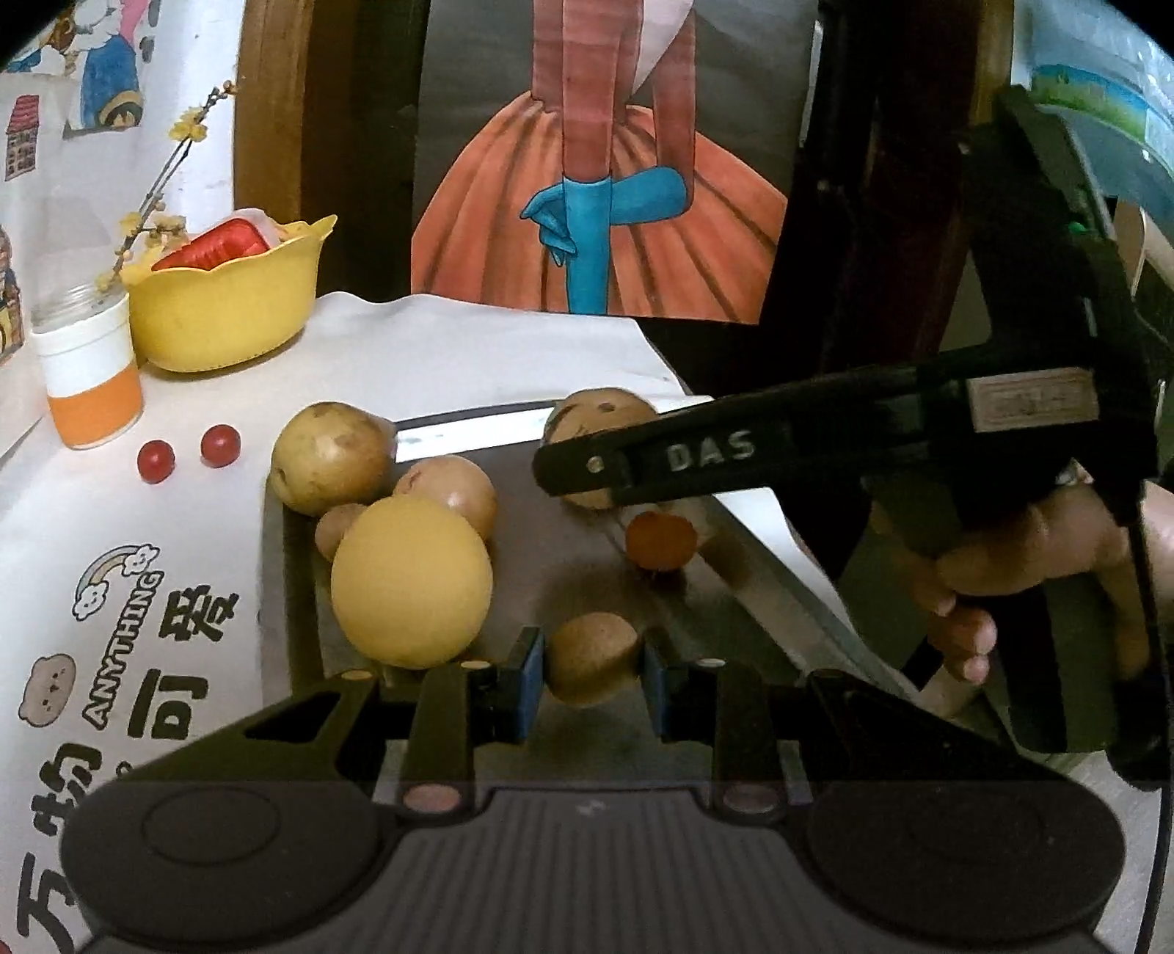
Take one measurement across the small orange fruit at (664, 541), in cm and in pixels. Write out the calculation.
Physical span ~ 3.0 cm
Endpoints: (625, 541), (698, 541)
Apparent span = 698 - 625 = 73 px
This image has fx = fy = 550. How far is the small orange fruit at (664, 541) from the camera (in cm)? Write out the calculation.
Depth = focal length * physical span / apparent span = 550 * 3.0 / 73 = 22.6 cm
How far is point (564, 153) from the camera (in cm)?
65.7
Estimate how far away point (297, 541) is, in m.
0.214
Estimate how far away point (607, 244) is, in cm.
75.9
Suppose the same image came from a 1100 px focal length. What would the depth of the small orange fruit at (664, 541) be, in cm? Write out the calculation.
Depth = focal length * physical span / apparent span = 1100 * 3.0 / 73 = 45.2 cm
